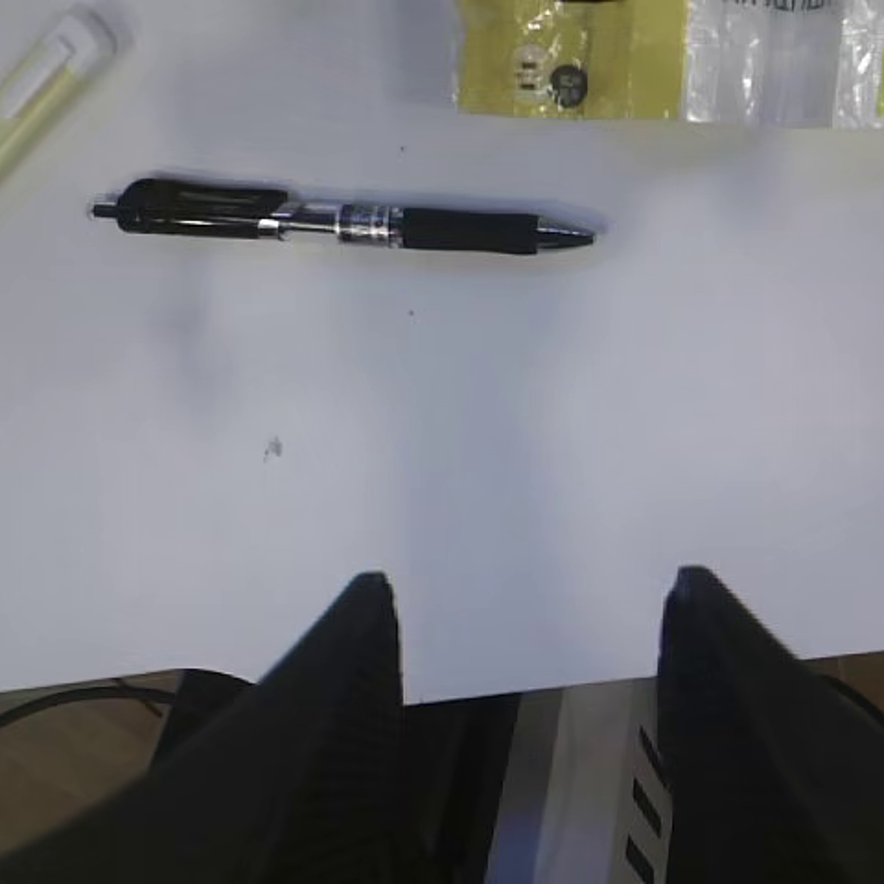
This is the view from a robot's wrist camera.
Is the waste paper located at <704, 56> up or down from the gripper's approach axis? up
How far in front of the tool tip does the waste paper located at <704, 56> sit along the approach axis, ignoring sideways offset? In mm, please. 142 mm
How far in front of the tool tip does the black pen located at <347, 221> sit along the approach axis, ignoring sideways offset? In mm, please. 156 mm
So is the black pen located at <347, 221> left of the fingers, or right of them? left
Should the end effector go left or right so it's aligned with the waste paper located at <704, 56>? right
